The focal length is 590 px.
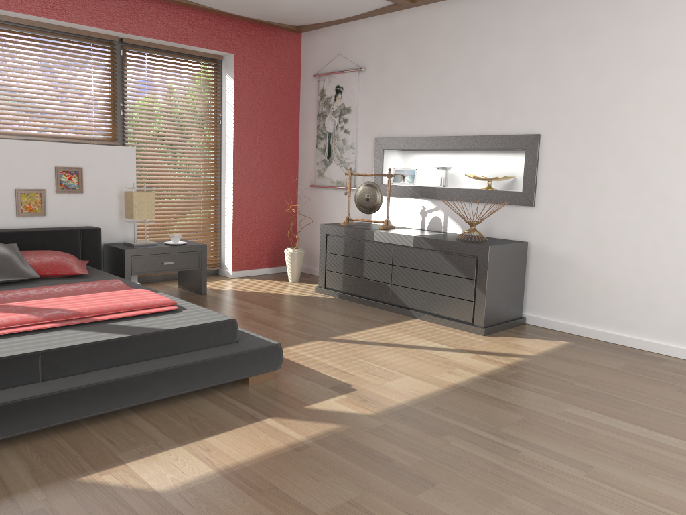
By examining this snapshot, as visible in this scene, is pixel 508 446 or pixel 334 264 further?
pixel 334 264

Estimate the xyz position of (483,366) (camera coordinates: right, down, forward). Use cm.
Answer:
(79, 61, 335)

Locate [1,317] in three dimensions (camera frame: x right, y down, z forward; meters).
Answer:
(-1.52, 0.27, 2.64)

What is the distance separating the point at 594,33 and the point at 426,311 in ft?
7.16

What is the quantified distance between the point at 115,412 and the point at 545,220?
3088 millimetres

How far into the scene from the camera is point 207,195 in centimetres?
576

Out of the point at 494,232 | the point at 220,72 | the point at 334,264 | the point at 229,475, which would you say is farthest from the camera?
the point at 220,72

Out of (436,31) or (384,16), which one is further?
(384,16)

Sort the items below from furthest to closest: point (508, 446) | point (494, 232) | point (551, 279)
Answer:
1. point (494, 232)
2. point (551, 279)
3. point (508, 446)

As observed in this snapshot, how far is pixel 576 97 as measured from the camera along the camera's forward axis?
4007 mm

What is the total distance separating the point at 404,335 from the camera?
3.94 metres

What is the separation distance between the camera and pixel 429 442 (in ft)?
7.78

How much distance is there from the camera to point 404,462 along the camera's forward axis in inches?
86.8

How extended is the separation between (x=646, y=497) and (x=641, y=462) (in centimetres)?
27

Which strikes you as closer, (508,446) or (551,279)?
(508,446)

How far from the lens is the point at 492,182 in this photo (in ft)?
15.8

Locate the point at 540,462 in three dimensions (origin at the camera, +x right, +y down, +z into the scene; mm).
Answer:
(744, 772, 2241)

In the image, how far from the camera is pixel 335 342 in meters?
3.71

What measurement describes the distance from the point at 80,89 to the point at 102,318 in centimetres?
272

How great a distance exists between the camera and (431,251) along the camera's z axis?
4.29 meters

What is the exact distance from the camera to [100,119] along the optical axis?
4.98 metres

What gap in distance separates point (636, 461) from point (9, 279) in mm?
3448

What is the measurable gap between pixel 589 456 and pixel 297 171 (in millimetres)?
4460
